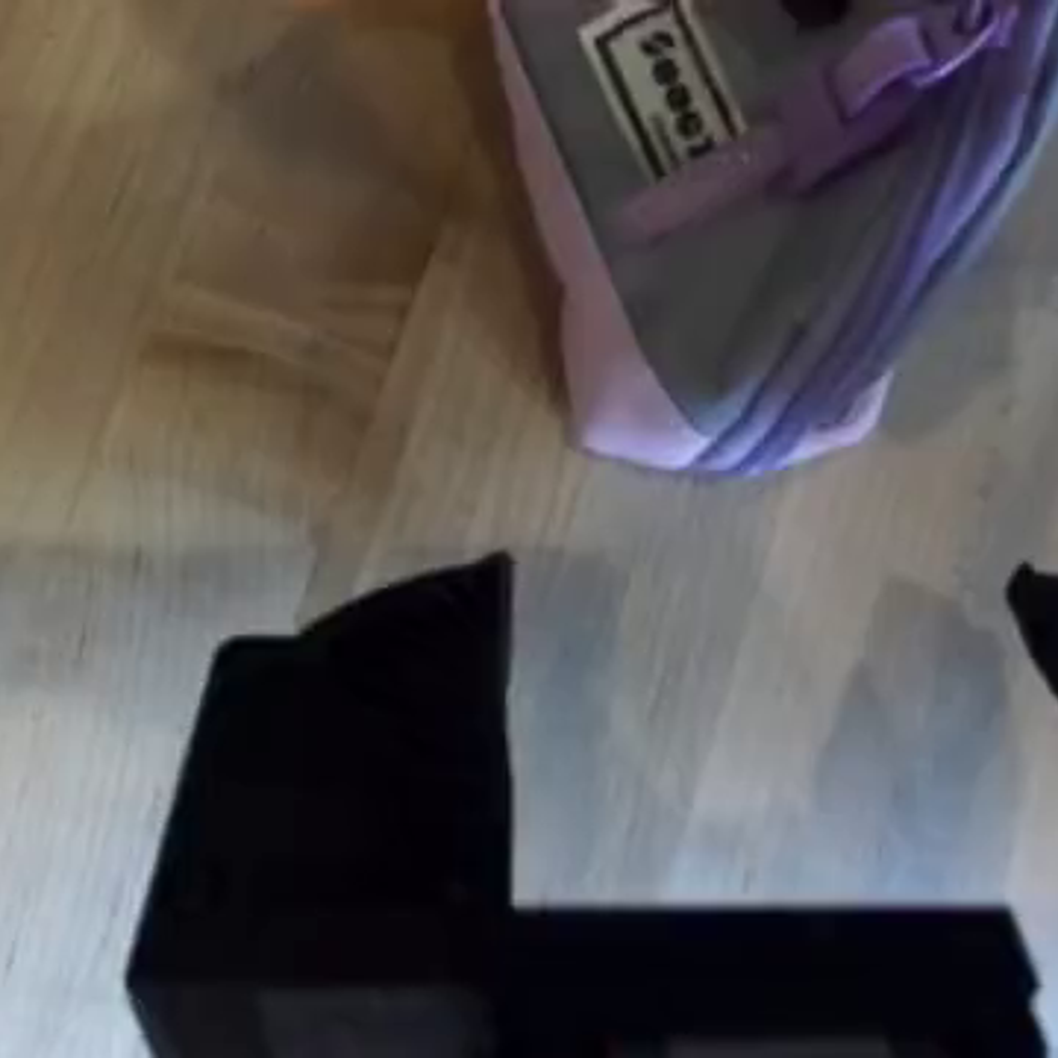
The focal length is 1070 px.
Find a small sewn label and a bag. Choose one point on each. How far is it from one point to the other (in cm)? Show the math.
Small sewn label: at (656, 69), depth ≈ 19.0 cm
Bag: at (774, 157), depth ≈ 18.1 cm
Difference across the image ≈ 2.7 cm
Depth difference = 19.0 - 18.1 = 0.9 cm
Straight-line distance = √(difference across the image² + depth difference²) = √(2.7² + 0.9²) = 2.8 cm
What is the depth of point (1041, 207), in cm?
26.6
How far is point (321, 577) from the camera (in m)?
0.214
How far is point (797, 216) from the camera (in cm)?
18.1
